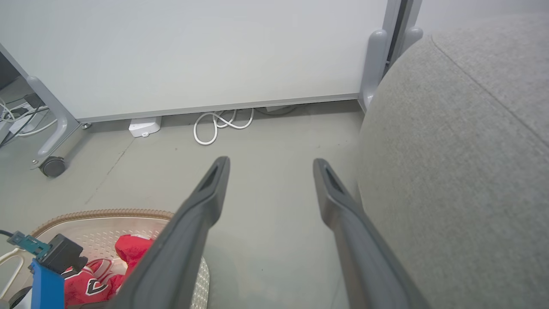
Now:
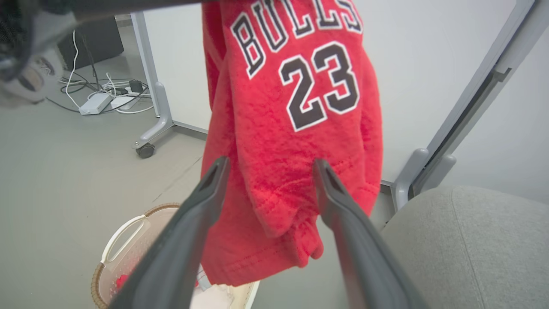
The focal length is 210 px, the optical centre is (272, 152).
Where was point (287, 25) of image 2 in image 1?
out of view
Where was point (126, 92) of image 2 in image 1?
[25, 112]
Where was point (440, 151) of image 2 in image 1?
[401, 27]
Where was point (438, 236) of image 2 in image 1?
[433, 104]
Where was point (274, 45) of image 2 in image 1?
out of view
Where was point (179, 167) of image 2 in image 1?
[101, 171]
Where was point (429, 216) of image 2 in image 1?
[408, 85]
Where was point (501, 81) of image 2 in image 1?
out of view
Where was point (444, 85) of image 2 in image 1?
out of view
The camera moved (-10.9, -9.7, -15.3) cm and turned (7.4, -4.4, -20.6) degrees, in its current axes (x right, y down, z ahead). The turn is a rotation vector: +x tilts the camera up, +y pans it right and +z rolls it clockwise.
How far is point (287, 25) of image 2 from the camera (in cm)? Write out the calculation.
In image 1: out of view, so can't triangulate
Estimated depth ≈ 8.7 cm
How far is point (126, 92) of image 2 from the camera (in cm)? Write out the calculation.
In image 1: (25, 112)
Lens distortion: too large to triangulate
Estimated depth ≈ 115.8 cm
